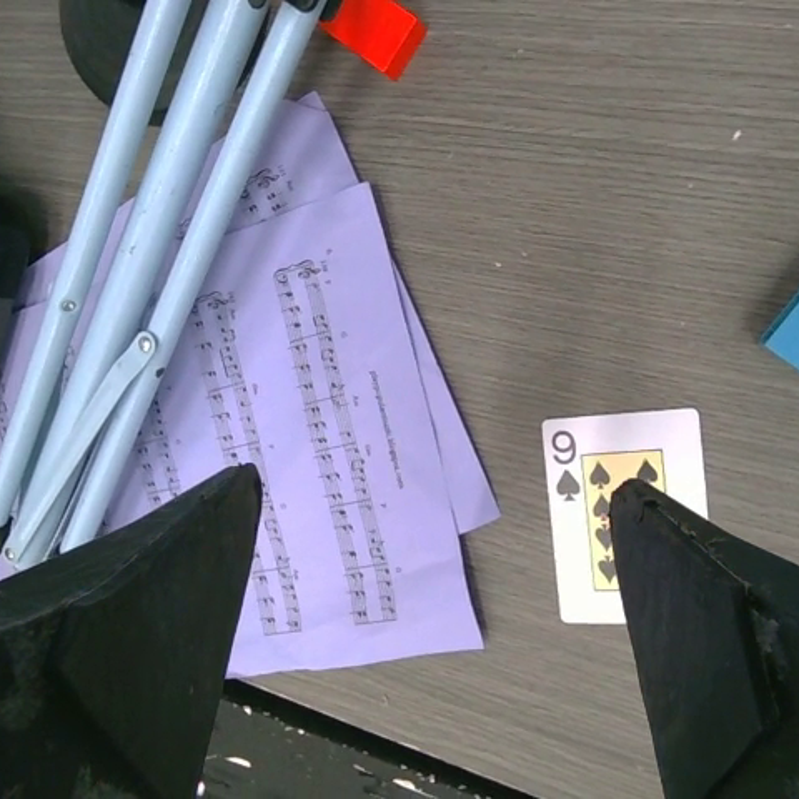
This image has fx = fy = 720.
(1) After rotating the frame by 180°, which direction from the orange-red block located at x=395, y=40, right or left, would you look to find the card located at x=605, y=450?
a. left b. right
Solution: a
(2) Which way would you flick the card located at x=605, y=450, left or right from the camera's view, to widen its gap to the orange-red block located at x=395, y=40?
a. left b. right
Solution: b
